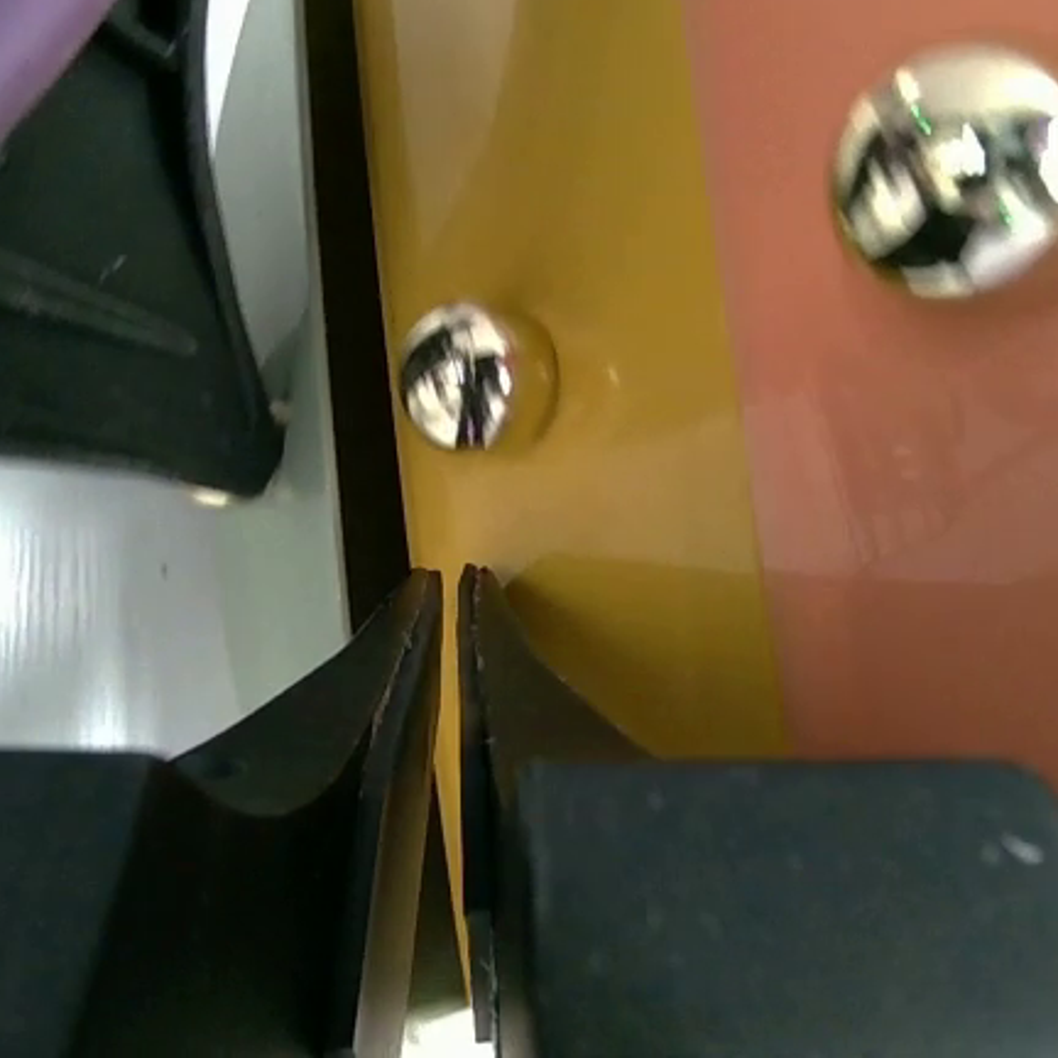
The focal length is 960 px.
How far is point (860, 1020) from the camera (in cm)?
2.9
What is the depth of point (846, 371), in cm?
10.8
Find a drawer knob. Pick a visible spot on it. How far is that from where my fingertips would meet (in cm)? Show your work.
Where the fingertips would meet: at (449, 591), depth ≈ 14.9 cm
Drawer knob: at (975, 165), depth ≈ 8.6 cm
Forward = object depth - fingertip depth = 8.6 - 14.9 = -6.3 cm
Right of the fingertips ≈ 5.0 cm
Down from the fingertips ≈ -4.6 cm
Distance = √(forward² + right² + down²) = √((-6.3)² + 5.0² + (-4.6)²) = 9.3 cm
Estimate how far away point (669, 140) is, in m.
0.13
